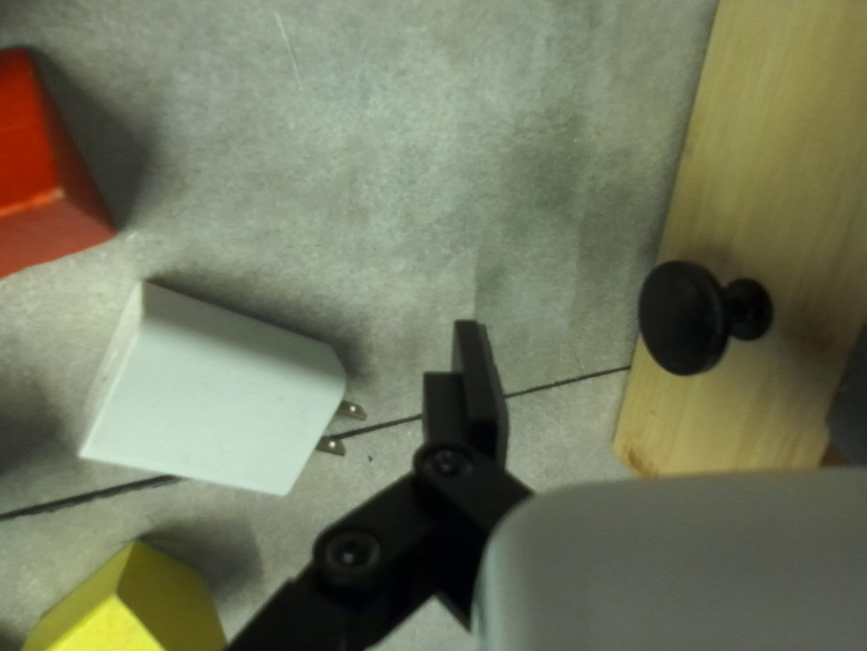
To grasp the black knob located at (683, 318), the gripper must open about 3.3 centimetres.
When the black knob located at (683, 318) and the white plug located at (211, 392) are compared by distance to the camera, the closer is the white plug.
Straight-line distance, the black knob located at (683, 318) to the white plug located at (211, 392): 12.6 centimetres.
